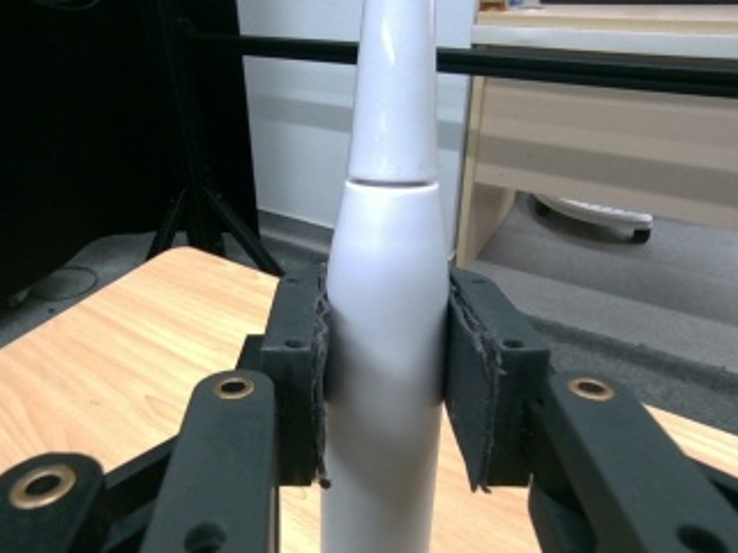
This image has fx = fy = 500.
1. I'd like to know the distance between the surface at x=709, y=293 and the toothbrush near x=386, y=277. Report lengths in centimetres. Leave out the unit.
167
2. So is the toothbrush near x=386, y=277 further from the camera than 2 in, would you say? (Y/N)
Y
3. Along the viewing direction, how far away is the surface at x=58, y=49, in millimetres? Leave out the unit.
1150
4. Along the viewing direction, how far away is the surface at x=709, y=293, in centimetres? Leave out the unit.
146
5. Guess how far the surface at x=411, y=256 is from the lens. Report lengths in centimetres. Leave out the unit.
9
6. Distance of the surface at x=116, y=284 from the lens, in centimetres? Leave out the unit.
51
